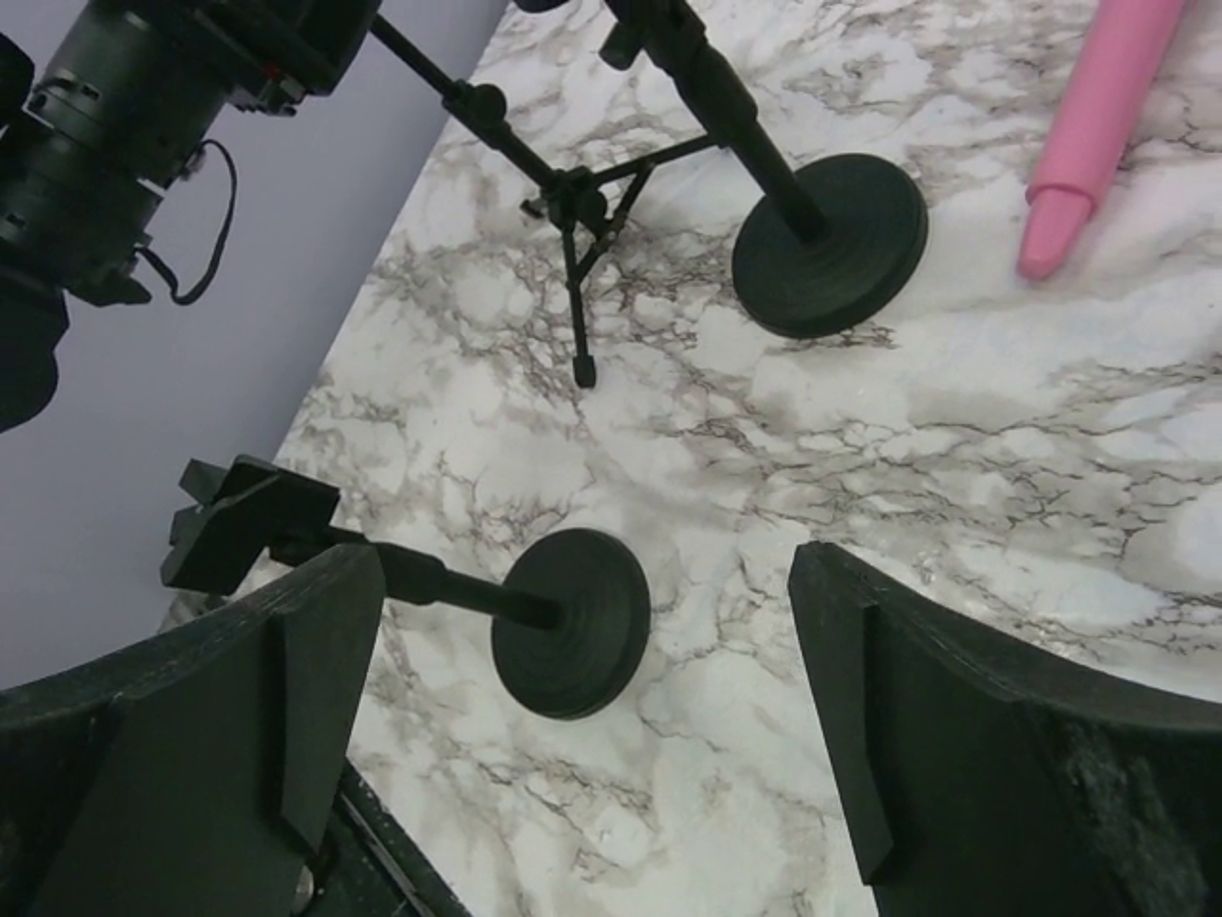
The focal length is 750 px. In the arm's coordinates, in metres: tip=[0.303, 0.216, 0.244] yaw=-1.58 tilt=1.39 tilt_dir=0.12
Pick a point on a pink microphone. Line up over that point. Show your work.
Pink microphone: pixel (1131, 33)
Going straight down, the gripper lands at: (920, 708)
Offset right in the image ≈ 0.155 m
Offset up in the image ≈ 0.264 m
Image right, in the arm's axes = (cos(yaw), sin(yaw)) = (cos(-1.58), sin(-1.58)) = (-0.009, -1.000)
Image up, in the arm's axes = (-sin(yaw), cos(yaw)) = (1.000, -0.009)
Move = offset right * image right + offset up * image up = 0.155 * (-0.009, -1.000) + 0.264 * (1.000, -0.009) = (0.263, -0.157) m
Goal = tip + move = (0.303, 0.216) + (0.263, -0.157) = (0.566, 0.059) m
Distance to move = sqrt(0.263^2 + (-0.157)^2) = 0.306 m
Lined up before the move (within 0.02 m)? 0.306 >= 0.02, so no
